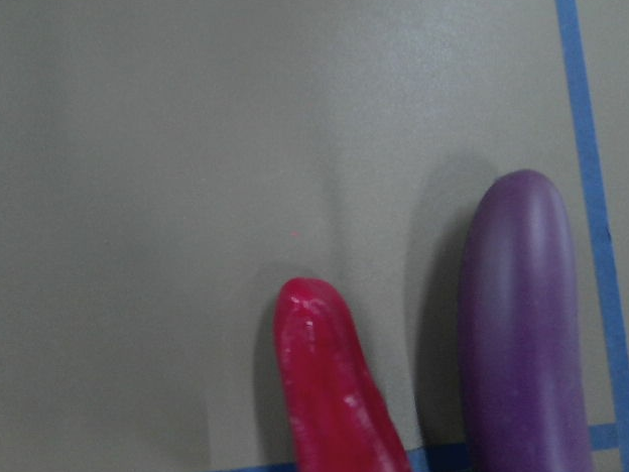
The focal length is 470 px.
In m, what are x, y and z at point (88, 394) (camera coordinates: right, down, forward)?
(-0.081, 0.057, 0.166)

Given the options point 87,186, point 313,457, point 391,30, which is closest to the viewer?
point 313,457

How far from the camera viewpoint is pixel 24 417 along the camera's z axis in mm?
163

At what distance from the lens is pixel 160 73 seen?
18.1 cm

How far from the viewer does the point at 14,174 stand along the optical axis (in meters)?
0.17

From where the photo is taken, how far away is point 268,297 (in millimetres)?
179

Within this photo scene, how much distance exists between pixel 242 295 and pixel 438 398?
87 mm

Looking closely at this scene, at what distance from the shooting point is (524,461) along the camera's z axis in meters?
0.15

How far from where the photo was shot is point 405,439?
7.09 inches

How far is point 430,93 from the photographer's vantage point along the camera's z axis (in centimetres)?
19.6

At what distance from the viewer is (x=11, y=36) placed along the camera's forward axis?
175 mm

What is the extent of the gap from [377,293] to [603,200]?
10.8 cm

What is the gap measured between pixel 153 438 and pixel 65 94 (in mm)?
131

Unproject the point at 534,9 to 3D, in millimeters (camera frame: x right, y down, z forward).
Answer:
(97, -100, 207)

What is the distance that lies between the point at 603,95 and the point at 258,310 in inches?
6.97

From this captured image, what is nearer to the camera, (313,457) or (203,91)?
(313,457)

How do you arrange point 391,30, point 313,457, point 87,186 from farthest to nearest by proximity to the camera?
point 391,30, point 87,186, point 313,457

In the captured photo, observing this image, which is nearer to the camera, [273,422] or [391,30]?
[273,422]

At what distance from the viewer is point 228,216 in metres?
0.18

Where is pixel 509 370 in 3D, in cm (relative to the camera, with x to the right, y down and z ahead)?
(6.4, 4.4, 15.3)

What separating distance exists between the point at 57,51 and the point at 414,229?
154 mm
